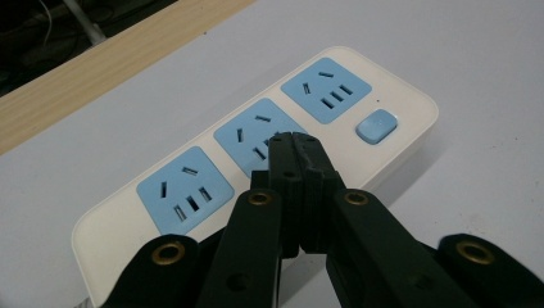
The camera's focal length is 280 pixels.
### check: width of the blue switch at (379, 125) < 3.1 cm? (Y/N)
Y.

